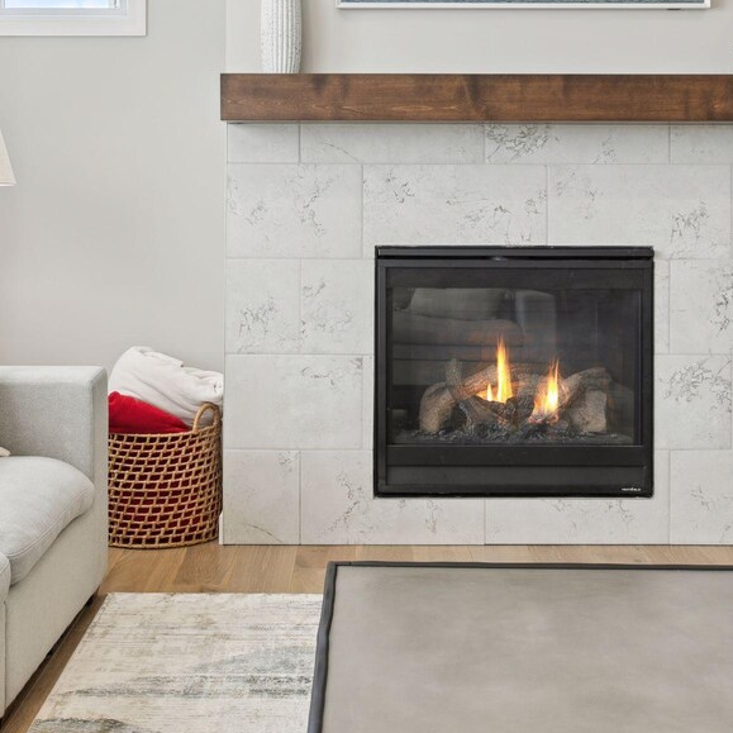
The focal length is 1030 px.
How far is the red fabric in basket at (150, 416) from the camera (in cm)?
342.0
